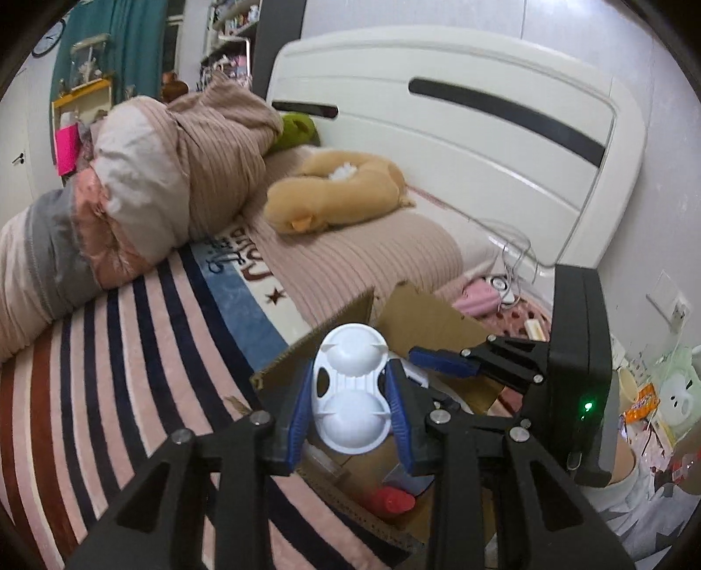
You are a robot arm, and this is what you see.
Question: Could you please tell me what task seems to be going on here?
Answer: Moving a white plastic item at a box

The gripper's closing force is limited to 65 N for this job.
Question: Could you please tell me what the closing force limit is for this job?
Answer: 65 N

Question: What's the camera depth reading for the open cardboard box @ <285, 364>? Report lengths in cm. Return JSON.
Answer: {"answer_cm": 18.2}

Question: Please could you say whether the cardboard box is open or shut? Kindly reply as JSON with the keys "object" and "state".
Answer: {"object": "cardboard box", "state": "open"}

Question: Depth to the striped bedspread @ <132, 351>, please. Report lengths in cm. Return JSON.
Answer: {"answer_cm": 33.5}

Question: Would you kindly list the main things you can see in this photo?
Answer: Gripper, white plastic item, box, bed, bedding, plush toy, curtain, clock

